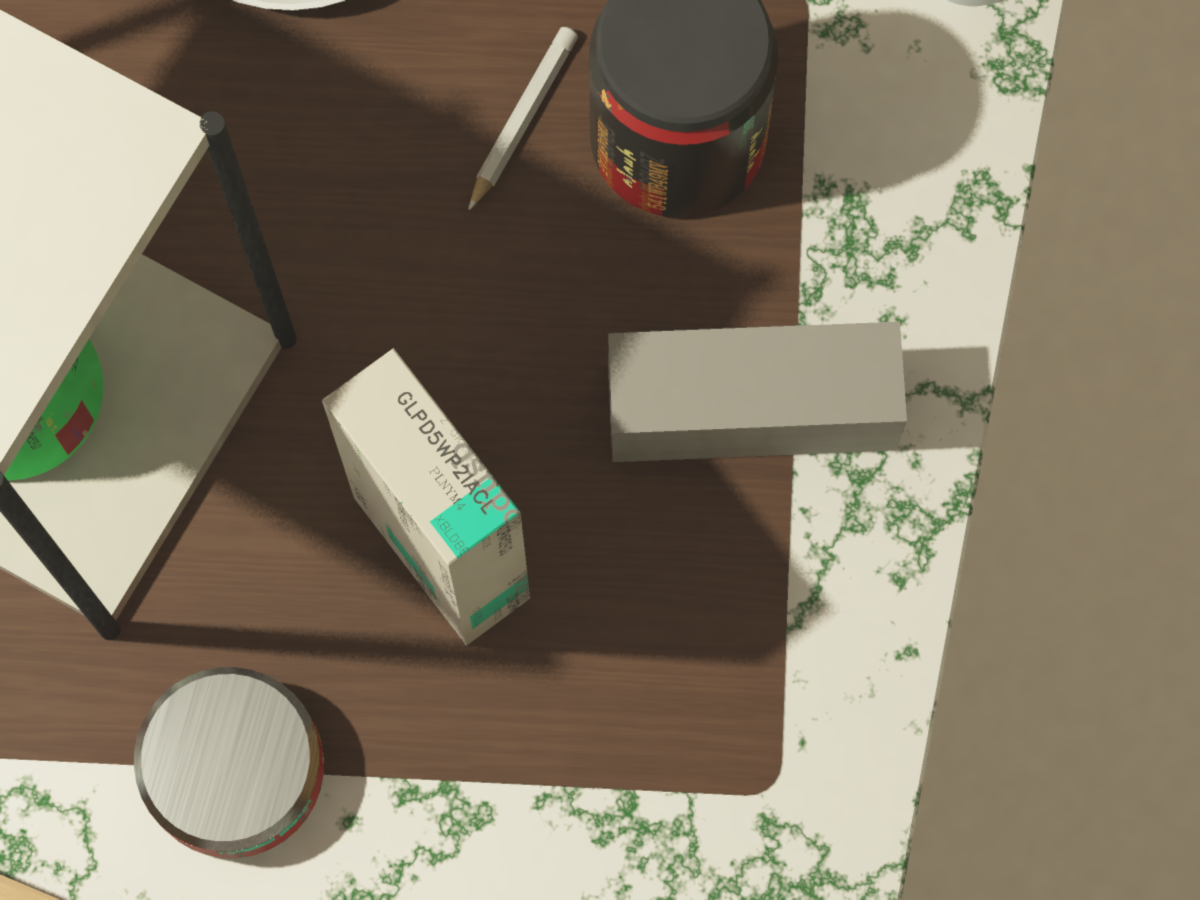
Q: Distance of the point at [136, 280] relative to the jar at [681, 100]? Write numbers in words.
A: one foot
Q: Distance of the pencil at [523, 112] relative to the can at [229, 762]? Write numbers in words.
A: one foot
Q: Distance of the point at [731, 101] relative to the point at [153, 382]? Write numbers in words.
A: one foot
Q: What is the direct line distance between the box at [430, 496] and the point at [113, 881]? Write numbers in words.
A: one foot
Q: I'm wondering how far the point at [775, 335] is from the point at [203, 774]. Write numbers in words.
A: one foot
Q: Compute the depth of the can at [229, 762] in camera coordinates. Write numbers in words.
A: five feet
